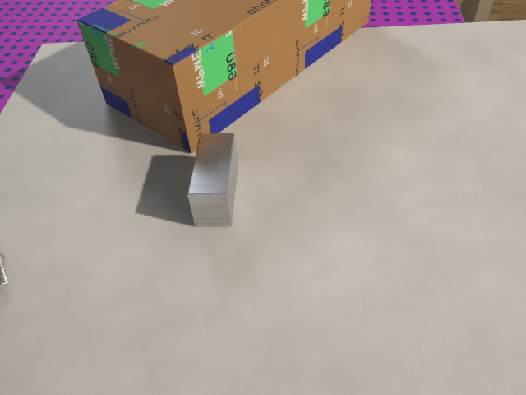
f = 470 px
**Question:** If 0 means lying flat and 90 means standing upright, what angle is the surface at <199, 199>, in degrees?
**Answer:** 90

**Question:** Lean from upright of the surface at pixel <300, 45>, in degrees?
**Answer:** 0

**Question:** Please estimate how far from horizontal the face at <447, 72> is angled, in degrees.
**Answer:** 0

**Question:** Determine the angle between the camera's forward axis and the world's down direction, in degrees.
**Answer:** 43

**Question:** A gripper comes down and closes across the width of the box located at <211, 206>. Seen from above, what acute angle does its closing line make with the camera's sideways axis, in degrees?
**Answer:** 5

